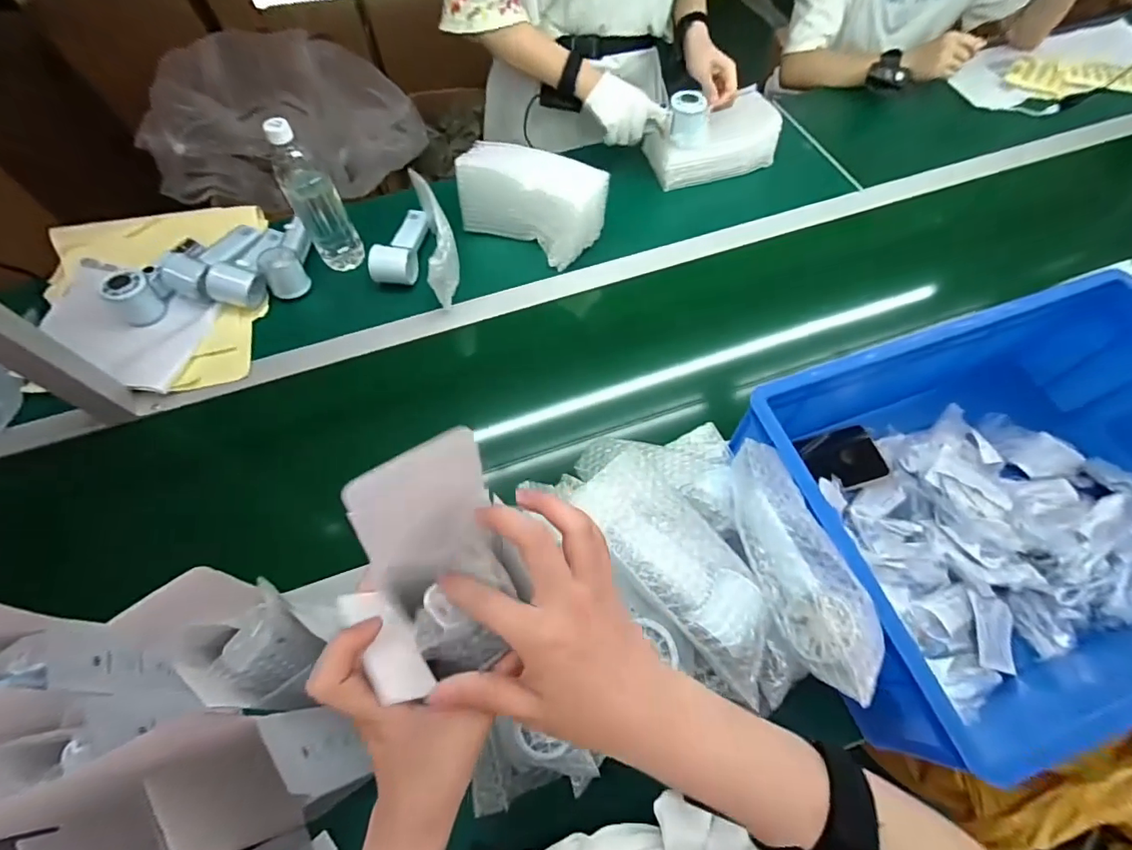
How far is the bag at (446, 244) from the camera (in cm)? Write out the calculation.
Edge pixels: (420, 175), (444, 308)
Real size ≈ 19.8 cm
Apparent size = sqrt((444 - 420)^2 + (308 - 175)^2) = 135 px
Focal length ≈ 500 px
Depth = focal length * real size / apparent size = 500 * 19.8 / 135 = 73.3 cm
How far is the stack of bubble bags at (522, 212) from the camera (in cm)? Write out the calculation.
Edge pixels: (455, 170), (603, 227)
Real size ≈ 24.3 cm
Apparent size = sqrt((603 - 455)^2 + (227 - 170)^2) = 159 px
Depth = focal length * real size / apparent size = 500 * 24.3 / 159 = 76.4 cm
